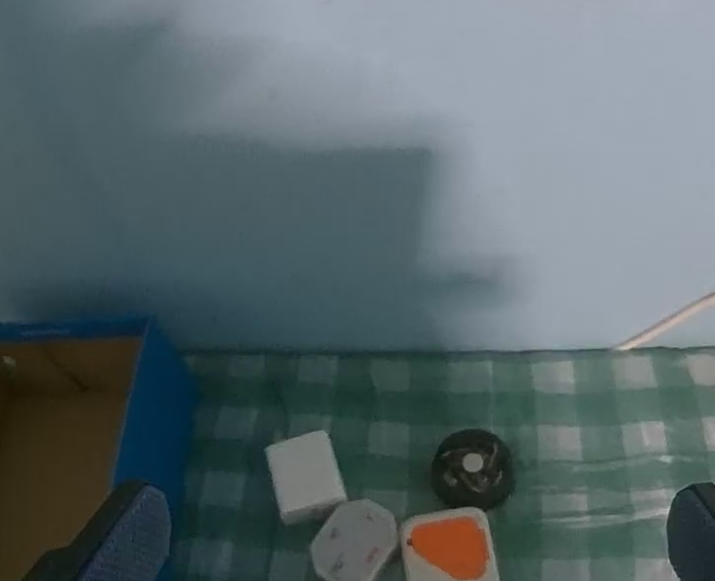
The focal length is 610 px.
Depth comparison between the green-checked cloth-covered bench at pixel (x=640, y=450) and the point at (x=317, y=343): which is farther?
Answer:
point at (x=317, y=343)
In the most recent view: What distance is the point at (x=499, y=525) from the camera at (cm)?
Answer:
41.9
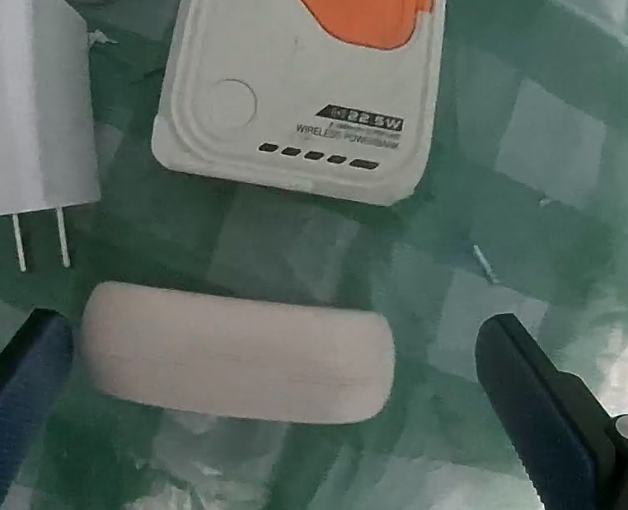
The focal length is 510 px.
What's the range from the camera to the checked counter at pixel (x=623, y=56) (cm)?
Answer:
14.3
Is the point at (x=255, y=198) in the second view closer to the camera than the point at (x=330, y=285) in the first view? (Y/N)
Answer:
Y
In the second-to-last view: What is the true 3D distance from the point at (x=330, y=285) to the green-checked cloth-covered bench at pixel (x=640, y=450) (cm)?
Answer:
27.9
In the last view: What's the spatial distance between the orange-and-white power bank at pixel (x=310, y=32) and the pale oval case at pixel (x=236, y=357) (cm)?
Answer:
7.4
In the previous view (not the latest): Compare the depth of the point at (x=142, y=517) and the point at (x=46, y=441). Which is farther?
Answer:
point at (x=46, y=441)
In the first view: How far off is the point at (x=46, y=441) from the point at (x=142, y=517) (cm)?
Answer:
51.2
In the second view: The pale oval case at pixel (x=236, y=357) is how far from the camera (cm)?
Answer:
11.0
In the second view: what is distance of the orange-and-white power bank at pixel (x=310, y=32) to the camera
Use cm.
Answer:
10.5
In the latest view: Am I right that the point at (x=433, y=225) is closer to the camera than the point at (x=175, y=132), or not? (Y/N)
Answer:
N
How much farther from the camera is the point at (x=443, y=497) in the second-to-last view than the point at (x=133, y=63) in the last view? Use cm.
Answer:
30.4
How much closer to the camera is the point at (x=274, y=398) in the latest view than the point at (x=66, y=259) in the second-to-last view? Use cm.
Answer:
37.1
